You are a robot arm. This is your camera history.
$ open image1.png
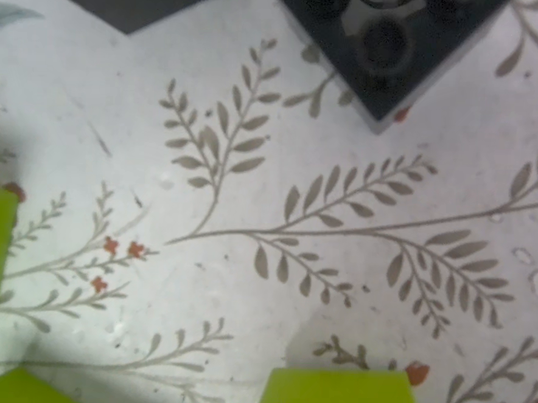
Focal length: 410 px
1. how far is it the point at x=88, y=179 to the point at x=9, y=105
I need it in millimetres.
Around 26 mm, point to point.
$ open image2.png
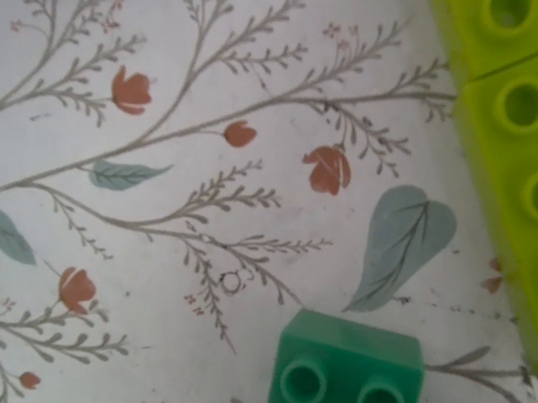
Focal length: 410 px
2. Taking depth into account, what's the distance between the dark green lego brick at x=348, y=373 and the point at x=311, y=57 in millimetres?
Close to 71 mm.
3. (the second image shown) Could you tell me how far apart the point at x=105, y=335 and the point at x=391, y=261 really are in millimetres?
Estimated: 83 mm.
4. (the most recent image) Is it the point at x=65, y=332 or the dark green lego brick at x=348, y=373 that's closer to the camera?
Pretty sure it's the dark green lego brick at x=348, y=373.
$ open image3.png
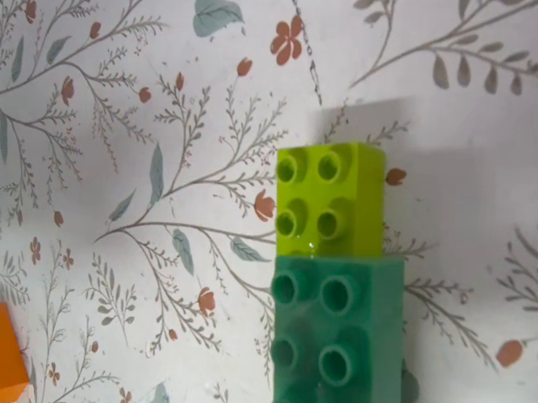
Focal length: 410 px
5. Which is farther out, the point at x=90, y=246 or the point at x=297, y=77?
The point at x=90, y=246 is further.
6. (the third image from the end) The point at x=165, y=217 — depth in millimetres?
Roughly 107 mm.
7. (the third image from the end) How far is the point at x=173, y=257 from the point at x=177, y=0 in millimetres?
It comes to 55 mm.
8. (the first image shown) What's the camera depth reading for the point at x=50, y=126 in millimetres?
Roughly 114 mm.
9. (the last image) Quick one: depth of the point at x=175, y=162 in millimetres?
The point at x=175, y=162 sits about 212 mm away.
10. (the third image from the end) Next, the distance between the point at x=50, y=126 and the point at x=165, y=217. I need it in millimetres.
35 mm or so.
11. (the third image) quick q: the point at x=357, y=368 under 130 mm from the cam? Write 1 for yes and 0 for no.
1
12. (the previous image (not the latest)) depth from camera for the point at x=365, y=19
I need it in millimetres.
About 102 mm from the camera.
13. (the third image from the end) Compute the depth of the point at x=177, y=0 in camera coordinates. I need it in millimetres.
The depth is 100 mm.
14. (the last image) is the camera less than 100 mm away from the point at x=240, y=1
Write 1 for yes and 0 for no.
0
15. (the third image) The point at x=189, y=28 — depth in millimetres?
208 mm, roughly.
